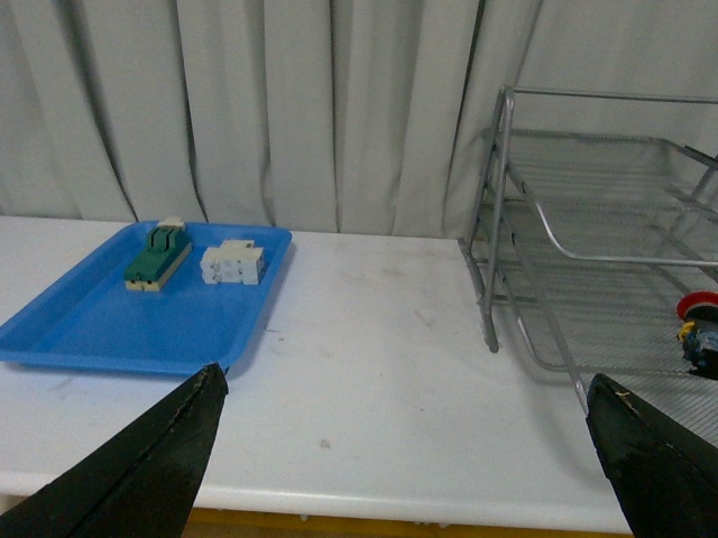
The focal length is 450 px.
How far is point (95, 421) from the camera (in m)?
0.411
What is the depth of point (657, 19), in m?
0.562
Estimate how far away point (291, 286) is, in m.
0.620
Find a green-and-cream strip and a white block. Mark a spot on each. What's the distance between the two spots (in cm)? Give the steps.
Green-and-cream strip: at (156, 258), depth ≈ 60.7 cm
White block: at (232, 265), depth ≈ 59.2 cm
Gap across the image ≈ 10.9 cm
Depth gap = 60.7 - 59.2 = 1.5 cm
Distance = sqrt(gap across the image^2 + depth gap^2) = sqrt(10.9^2 + 1.5^2) = 11.0 cm
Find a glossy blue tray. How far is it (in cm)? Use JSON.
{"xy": [80, 332], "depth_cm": 52.1}
